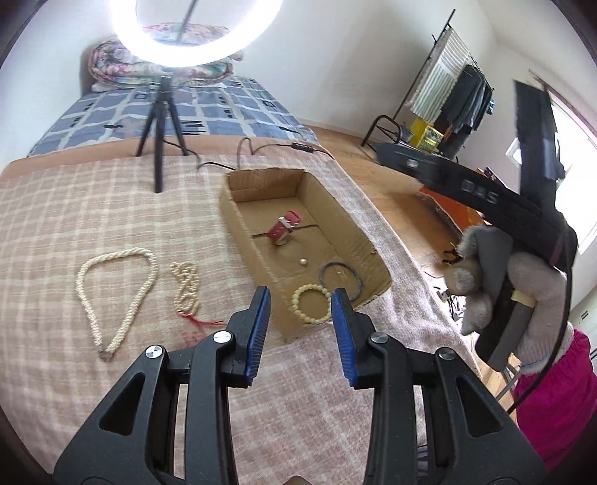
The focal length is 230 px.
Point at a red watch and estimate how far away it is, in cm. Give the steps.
Location: (291, 219)
Edges: (273, 241), (296, 212)
Size in the image = √((296 - 273)² + (241 - 212)²) = 37 px
Physical size ≈ 5.3 cm
Distance from the camera = focal length × physical size / size in the image = 230 × 5.3 / 37 = 32.9 cm
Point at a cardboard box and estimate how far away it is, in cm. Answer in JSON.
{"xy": [253, 197], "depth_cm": 39.8}
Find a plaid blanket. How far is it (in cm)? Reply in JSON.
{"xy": [299, 421], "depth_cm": 19.4}
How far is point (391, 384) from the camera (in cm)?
5.3
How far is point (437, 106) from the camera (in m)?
1.637
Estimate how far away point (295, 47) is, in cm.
123.3
